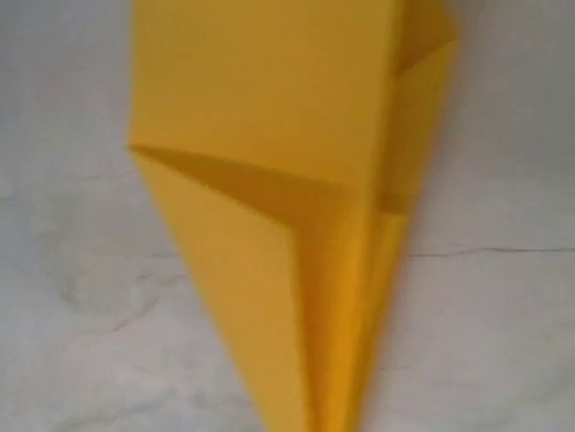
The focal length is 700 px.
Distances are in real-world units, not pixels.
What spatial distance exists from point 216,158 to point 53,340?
0.10 m

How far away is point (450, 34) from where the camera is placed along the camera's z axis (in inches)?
6.13

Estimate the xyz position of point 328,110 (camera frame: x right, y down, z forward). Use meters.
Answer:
(0.009, -0.023, 0.158)

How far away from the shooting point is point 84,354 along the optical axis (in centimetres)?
22.7

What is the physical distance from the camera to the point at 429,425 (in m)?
0.16

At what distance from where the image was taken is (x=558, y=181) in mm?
145

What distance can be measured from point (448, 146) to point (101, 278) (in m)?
0.12

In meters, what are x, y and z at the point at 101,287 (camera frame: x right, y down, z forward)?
(-0.060, 0.023, 0.221)

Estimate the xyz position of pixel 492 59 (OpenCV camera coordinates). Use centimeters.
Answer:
(4.3, -3.3, 15.1)

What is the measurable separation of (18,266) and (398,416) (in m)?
0.15

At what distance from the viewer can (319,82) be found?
6.28 inches

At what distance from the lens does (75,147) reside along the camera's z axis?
22.4 centimetres

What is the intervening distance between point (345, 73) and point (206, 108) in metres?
0.05

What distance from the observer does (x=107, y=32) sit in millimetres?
213

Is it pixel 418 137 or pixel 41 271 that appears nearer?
pixel 418 137

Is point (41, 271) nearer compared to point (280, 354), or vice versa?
point (280, 354)

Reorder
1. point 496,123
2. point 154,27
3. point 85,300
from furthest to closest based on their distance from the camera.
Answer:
point 85,300, point 154,27, point 496,123

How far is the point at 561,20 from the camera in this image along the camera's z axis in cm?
14.4

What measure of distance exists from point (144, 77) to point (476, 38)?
0.10m

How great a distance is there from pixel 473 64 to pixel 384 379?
7.5 cm

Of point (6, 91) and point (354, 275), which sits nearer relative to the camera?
point (354, 275)

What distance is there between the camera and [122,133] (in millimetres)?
212

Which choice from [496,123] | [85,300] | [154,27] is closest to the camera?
[496,123]
